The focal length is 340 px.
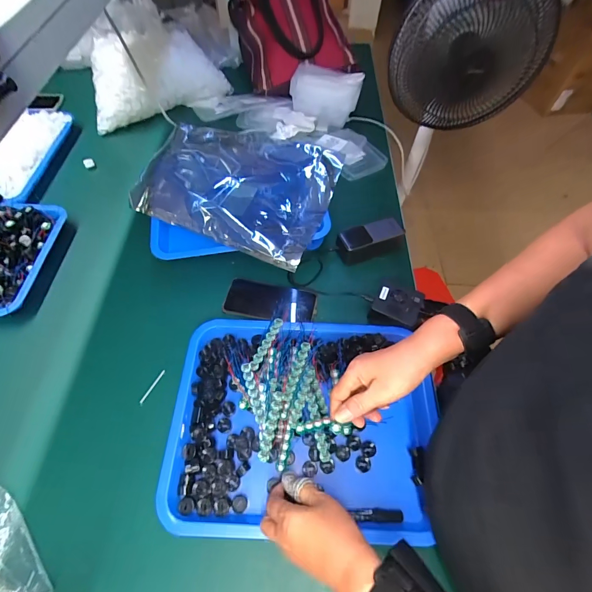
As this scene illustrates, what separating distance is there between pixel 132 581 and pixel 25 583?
0.128 m

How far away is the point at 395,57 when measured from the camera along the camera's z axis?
68.2 cm

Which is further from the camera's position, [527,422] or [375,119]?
[375,119]

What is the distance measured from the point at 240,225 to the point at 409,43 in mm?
495

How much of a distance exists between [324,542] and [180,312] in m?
0.521

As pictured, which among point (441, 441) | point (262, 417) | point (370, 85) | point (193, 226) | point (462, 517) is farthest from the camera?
point (370, 85)

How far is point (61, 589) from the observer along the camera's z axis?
0.452m

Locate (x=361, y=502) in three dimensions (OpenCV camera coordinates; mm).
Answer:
(90, 282, 468)

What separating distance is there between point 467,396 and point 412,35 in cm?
70.6

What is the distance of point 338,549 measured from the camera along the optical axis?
12.71 inches

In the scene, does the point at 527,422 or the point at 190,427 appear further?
the point at 190,427

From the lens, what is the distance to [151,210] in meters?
0.635

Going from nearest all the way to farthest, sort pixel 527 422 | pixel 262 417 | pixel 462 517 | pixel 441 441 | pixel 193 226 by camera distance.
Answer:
pixel 527 422 → pixel 462 517 → pixel 441 441 → pixel 262 417 → pixel 193 226

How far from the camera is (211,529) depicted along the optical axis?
425 mm

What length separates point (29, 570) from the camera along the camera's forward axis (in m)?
0.419

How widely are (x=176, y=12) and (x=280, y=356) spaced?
0.975 metres

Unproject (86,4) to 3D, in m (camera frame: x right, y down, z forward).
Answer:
(-0.469, -0.654, 0.768)

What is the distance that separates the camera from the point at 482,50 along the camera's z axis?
0.631 meters

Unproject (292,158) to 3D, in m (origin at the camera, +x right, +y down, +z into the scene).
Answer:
(-0.006, -0.265, 0.658)

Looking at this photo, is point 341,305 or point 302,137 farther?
point 302,137

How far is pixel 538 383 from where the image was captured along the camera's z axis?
213 mm

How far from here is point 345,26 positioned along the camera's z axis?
1735mm
